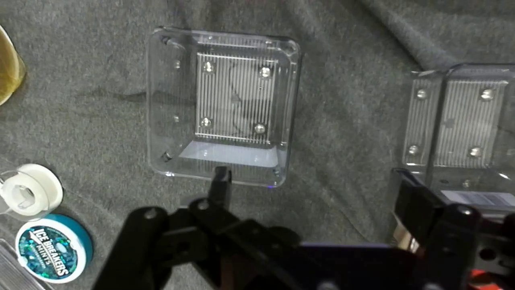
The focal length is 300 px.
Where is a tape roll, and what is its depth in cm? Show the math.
Position in the image: (32, 191)
Opposite edges: (31, 163), (31, 219)
Apparent span = 219 - 163 = 56 px
True span ~ 5.8 cm
Distance from the camera = focal length * true span / apparent span = 300 * 5.8 / 56 = 31.1 cm
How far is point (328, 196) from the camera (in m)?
0.292
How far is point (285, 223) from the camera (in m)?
0.306
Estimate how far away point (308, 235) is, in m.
0.307
